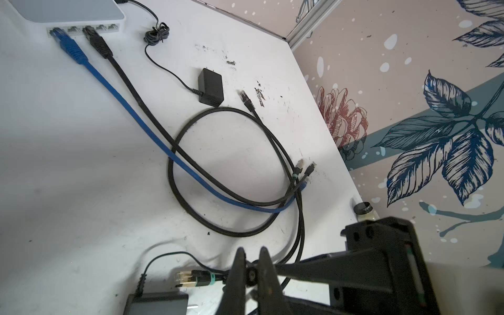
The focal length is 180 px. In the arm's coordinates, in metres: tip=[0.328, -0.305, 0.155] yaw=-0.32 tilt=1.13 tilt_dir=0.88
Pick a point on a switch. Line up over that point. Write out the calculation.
Switch: at (81, 16)
Where the gripper would land: (168, 261)
Error right in the image ~ -0.156 m
Error up in the image ~ 0.228 m
Image right, in the arm's axes = (cos(yaw), sin(yaw)) = (cos(-0.32), sin(-0.32)) = (0.949, -0.315)
Image up, in the arm's axes = (-sin(yaw), cos(yaw)) = (0.315, 0.949)
Move = error right * image right + error up * image up = -0.156 * (0.949, -0.315) + 0.228 * (0.315, 0.949) = (-0.076, 0.266) m
New position = tip + move = (0.328, -0.305) + (-0.076, 0.266) = (0.252, -0.039) m
Distance to move = sqrt((-0.076)**2 + 0.266**2) = 0.277 m
Lined up to begin with (within 0.02 m)? 0.277 >= 0.02, so no
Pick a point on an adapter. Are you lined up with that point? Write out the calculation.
Adapter: at (158, 302)
Where the gripper would land: (168, 261)
Error right in the image ~ -0.008 m
Error up in the image ~ -0.030 m
Image right, in the arm's axes = (cos(yaw), sin(yaw)) = (cos(-0.32), sin(-0.32)) = (0.949, -0.315)
Image up, in the arm's axes = (-sin(yaw), cos(yaw)) = (0.315, 0.949)
Move = error right * image right + error up * image up = -0.008 * (0.949, -0.315) + (-0.030) * (0.315, 0.949) = (-0.017, -0.026) m
New position = tip + move = (0.328, -0.305) + (-0.017, -0.026) = (0.311, -0.331) m
Distance to move = sqrt((-0.017)**2 + (-0.026)**2) = 0.031 m
Lined up (within 0.02 m)? 0.031 >= 0.02, so no
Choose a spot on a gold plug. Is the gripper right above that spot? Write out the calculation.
Gold plug: at (186, 279)
Where the gripper would land: (168, 261)
Error right in the image ~ 0.019 m
Error up in the image ~ -0.016 m
Image right, in the arm's axes = (cos(yaw), sin(yaw)) = (cos(-0.32), sin(-0.32)) = (0.949, -0.315)
Image up, in the arm's axes = (-sin(yaw), cos(yaw)) = (0.315, 0.949)
Move = error right * image right + error up * image up = 0.019 * (0.949, -0.315) + (-0.016) * (0.315, 0.949) = (0.013, -0.021) m
New position = tip + move = (0.328, -0.305) + (0.013, -0.021) = (0.341, -0.326) m
Distance to move = sqrt(0.013**2 + (-0.021)**2) = 0.025 m
Lined up (within 0.02 m)? 0.025 >= 0.02, so no
